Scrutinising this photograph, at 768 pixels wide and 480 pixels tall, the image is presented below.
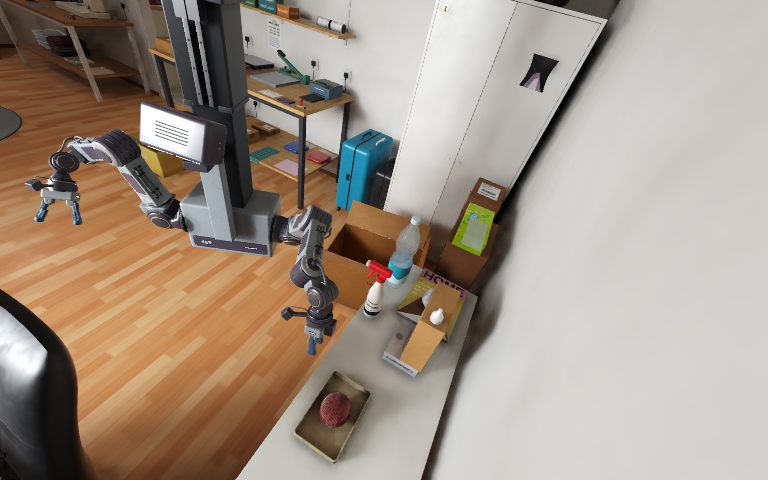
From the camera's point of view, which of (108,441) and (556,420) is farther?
(108,441)

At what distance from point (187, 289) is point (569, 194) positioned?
6.822 feet

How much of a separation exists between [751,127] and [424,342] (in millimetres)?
704

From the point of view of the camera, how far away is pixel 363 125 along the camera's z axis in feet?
8.896

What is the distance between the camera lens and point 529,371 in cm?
51.6

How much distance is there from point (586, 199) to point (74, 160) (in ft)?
4.724

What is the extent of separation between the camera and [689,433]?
21.7cm

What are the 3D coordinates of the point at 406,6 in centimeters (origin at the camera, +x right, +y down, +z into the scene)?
(16.0, -165.7, 207.6)

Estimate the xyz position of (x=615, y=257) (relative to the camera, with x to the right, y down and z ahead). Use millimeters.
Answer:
(337, 25, 426)

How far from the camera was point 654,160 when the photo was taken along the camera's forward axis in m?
0.451

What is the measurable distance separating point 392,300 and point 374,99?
2015 mm

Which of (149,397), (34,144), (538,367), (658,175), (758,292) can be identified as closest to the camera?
(758,292)

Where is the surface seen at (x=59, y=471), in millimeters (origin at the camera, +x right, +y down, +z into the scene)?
(-662, 472, 596)

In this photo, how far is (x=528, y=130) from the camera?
1611 mm

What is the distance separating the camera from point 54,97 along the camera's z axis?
10.590 ft

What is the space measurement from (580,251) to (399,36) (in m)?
2.273

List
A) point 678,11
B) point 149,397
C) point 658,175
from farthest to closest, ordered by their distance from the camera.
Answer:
point 149,397, point 678,11, point 658,175

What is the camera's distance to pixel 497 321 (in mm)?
879

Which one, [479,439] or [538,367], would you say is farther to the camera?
[479,439]

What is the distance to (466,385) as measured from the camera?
2.854 feet

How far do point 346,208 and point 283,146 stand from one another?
917 mm

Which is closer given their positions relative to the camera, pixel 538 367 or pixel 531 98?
pixel 538 367

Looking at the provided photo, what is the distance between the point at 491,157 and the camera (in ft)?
5.814
